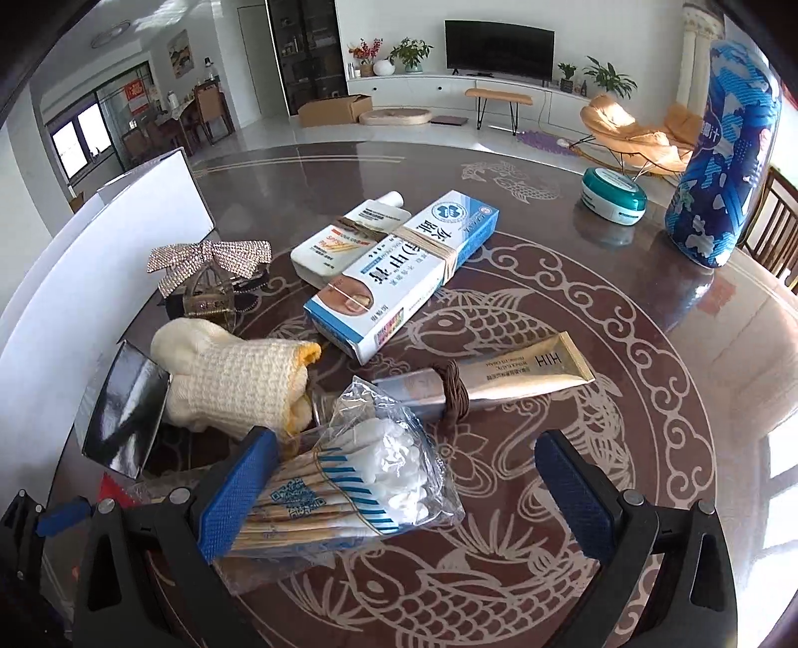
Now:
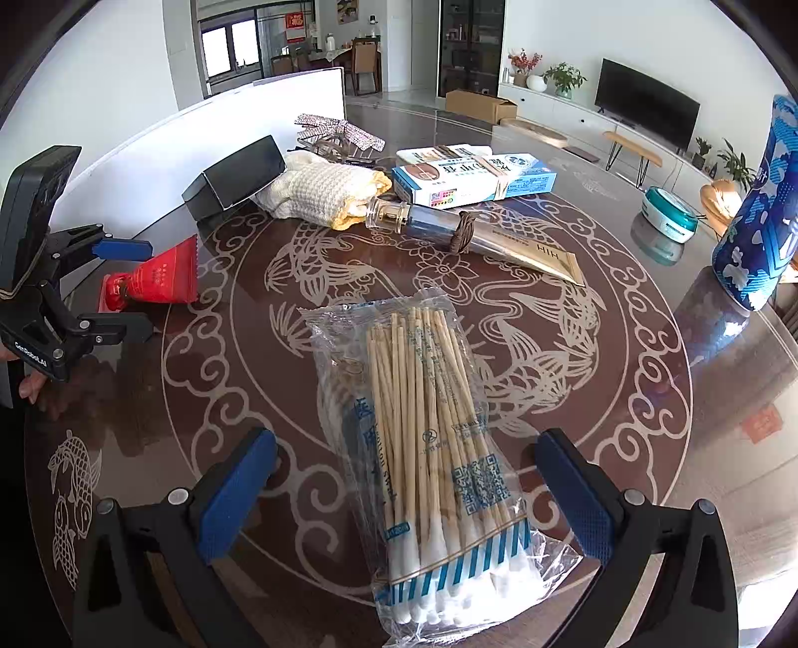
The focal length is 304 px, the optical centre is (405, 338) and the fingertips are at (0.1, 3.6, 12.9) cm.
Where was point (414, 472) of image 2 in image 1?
out of view
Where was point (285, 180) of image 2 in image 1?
[178, 397]
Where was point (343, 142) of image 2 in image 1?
[220, 273]
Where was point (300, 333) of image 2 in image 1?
[339, 606]
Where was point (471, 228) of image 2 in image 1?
[463, 392]
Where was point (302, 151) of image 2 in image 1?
[176, 323]
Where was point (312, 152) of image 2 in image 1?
[188, 316]
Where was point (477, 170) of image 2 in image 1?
[413, 258]
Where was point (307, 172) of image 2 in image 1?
[202, 378]
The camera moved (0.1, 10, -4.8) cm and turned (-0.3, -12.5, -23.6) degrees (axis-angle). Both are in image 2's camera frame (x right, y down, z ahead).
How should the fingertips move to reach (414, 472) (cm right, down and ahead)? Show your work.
In image 1: out of view, so can't triangulate
Depth ≈ 8.9 cm
Right of the camera ≈ 0.3 cm
Down from the camera ≈ 4.2 cm
From the fingertips = (right, down, depth) − fingertips = (0.3, 4.2, 8.9) − (0.1, 3.6, 12.9) = (0.2, 0.6, -4.0) cm
Is that point where the fingertips would close? maybe
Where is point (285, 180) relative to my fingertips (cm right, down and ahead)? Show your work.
In image 1: (178, 397)
Lens distortion: too large to triangulate
Depth ≈ 18.4 cm
Right of the camera ≈ -8.6 cm
Down from the camera ≈ -11.3 cm
From the fingertips = (right, down, depth) − fingertips = (-8.6, -11.3, 18.4) − (0.1, 3.6, 12.9) = (-8.7, -14.9, 5.5) cm
Is that point where the fingertips would close? no
